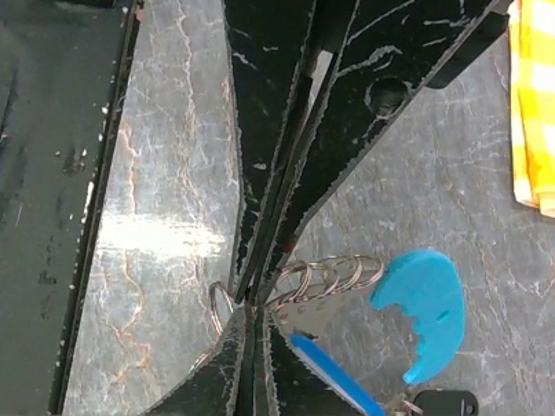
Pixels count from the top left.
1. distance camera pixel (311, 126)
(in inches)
That's 4.6 inches.
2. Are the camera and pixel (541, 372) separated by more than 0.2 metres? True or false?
true
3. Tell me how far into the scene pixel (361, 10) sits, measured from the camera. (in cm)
9.2 centimetres, roughly.
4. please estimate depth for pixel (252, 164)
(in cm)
Its depth is about 12.5 centimetres.
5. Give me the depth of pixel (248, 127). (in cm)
That's 12.0 centimetres.
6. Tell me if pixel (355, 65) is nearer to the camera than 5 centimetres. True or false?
false
